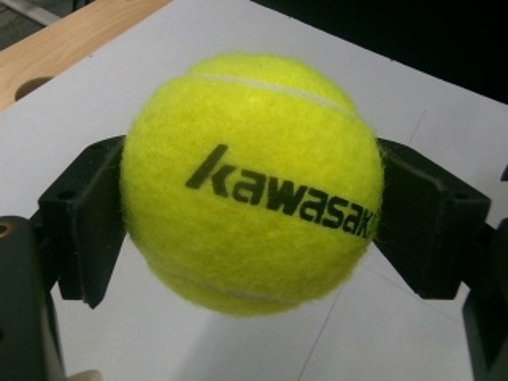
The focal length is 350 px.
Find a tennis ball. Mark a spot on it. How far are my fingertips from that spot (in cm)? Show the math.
Where the fingertips would meet: at (237, 175), depth ~ 10.8 cm
Tennis ball: at (251, 181), depth ~ 7.5 cm
Forward = object depth - fingertip depth = 7.5 - 10.8 = -3.3 cm
Right of the fingertips ~ 0.2 cm
Down from the fingertips ~ 0.3 cm
Straight-line distance = sqrt(forward**2 + right**2 + down**2) = sqrt((-3.3)**2 + 0.2**2 + 0.3**2) = 3.3 cm
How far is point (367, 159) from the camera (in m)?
0.084
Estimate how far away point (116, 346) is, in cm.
19.4
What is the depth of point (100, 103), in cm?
30.2
